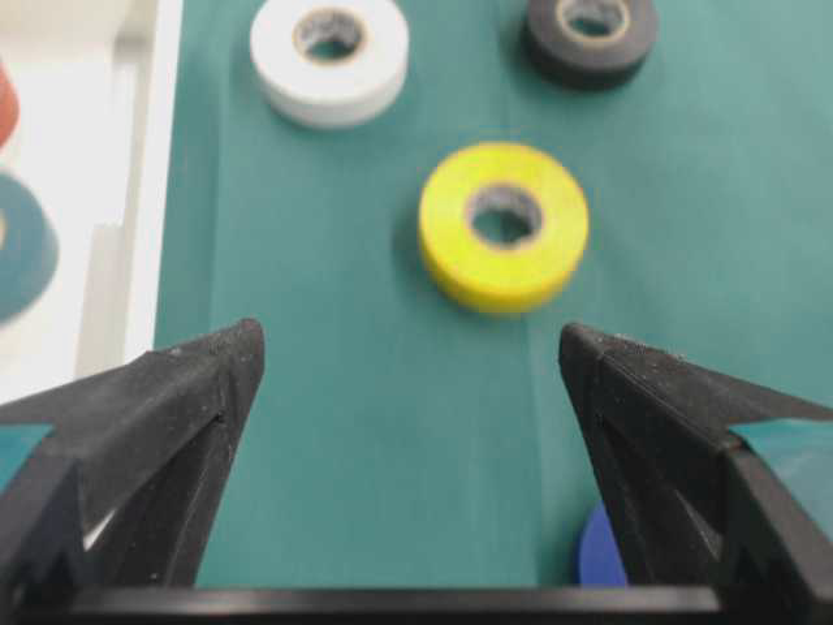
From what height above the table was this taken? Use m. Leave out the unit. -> 0.328
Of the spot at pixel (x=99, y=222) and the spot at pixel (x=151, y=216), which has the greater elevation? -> spot at pixel (x=151, y=216)
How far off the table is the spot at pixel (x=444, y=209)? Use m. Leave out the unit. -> 0.018
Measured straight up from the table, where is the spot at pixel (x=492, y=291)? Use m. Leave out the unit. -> 0.018
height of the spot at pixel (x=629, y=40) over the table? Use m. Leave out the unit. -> 0.018
